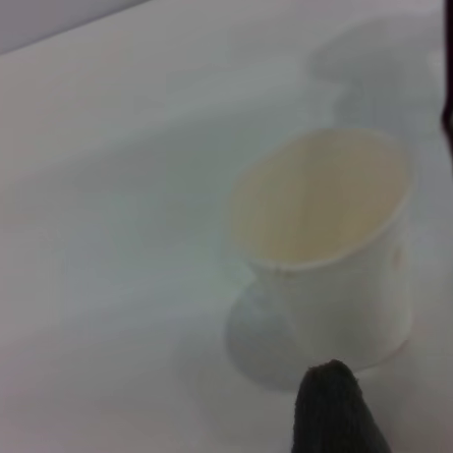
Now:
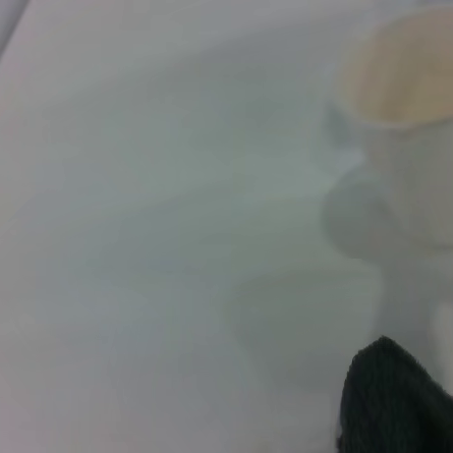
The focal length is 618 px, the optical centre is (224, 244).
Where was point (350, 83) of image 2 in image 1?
[240, 213]
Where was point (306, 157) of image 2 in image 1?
[212, 266]
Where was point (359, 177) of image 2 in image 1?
[264, 289]
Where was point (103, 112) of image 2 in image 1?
[5, 214]
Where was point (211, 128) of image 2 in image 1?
[116, 233]
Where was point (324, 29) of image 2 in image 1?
[228, 128]
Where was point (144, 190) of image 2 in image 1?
[44, 303]
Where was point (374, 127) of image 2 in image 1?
[261, 267]
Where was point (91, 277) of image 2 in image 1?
out of view
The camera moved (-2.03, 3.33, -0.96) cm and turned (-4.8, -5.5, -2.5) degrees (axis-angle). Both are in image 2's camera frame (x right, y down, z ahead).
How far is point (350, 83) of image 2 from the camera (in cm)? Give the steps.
In image 1: (240, 213)
Lens distortion: small
Without the rotation = (240, 213) rotated by (4.8, 5.5, 2.5) degrees = (303, 162)
Shift in y = 162 - 83 = 79 px
Pixels from centre = 162 - 244 = -82 px
Depth = (focal length * move down - pixels from centre * move ahead) / shift = (618 * 3.33 - (-82) * (-0.96)) / 79 = (2057.94 - 78.72) / 79 = 1979.22 / 79 = 25.1 cm
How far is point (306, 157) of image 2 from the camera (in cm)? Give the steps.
In image 1: (212, 266)
Lens distortion: small
Without the rotation = (212, 266) rotated by (4.8, 5.5, 2.5) degrees = (272, 215)
Shift in y = 215 - 157 = 58 px
Pixels from centre = 215 - 244 = -29 px
Depth = (focal length * move down - pixels from centre * move ahead) / shift = (618 * 3.33 - (-29) * (-0.96)) / 58 = (2057.94 - 27.84) / 58 = 2030.1 / 58 = 35.0 cm
